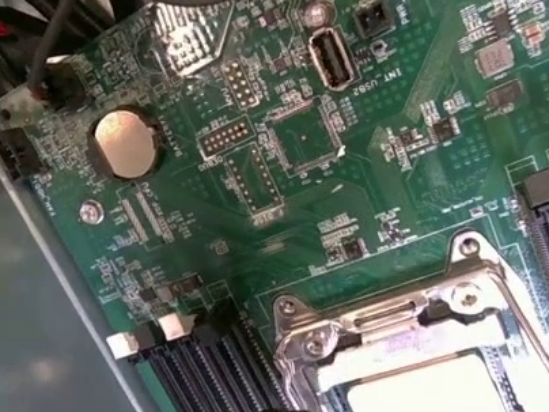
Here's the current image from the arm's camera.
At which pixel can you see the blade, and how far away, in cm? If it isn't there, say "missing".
missing
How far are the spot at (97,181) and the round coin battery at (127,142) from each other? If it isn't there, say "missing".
2.0cm
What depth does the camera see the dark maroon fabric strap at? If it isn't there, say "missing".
missing
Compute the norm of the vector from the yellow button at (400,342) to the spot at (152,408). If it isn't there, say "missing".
missing
